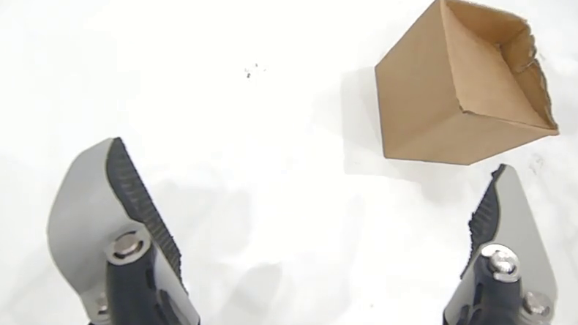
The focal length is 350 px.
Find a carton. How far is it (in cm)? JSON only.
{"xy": [459, 105], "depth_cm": 19.4}
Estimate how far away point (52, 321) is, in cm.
16.1
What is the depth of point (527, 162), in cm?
31.2
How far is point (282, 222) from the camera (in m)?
0.216
